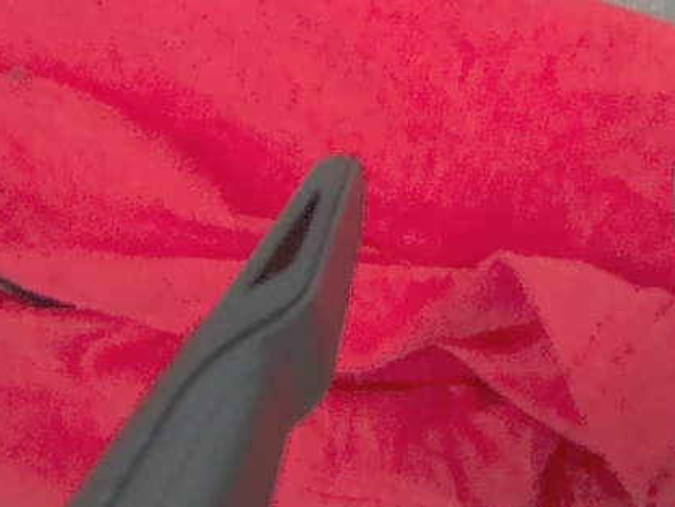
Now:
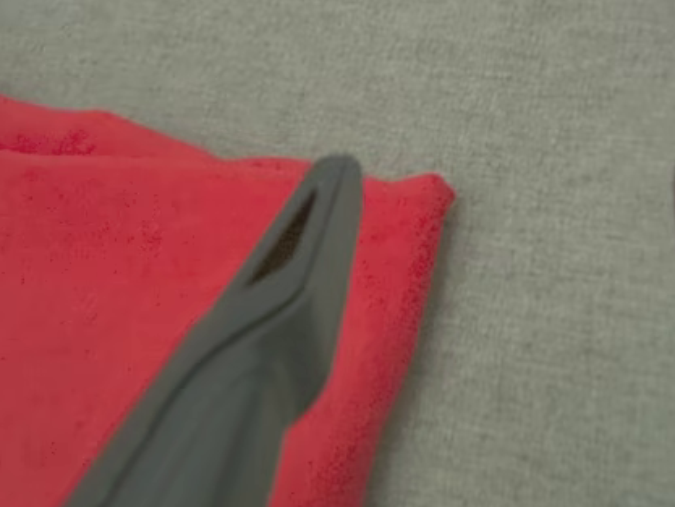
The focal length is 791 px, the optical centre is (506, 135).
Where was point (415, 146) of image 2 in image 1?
out of view
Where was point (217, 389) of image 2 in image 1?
on the gripper
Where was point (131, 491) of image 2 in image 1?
on the gripper
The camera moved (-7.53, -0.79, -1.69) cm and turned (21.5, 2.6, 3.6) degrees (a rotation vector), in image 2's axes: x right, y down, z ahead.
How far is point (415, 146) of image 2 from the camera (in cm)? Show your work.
In image 1: out of view, so can't triangulate
Depth by eye ≈ 21.8 cm
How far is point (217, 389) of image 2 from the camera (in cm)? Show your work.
In image 1: it moves with the camera, so can't triangulate
Depth by eye ≈ 7.2 cm
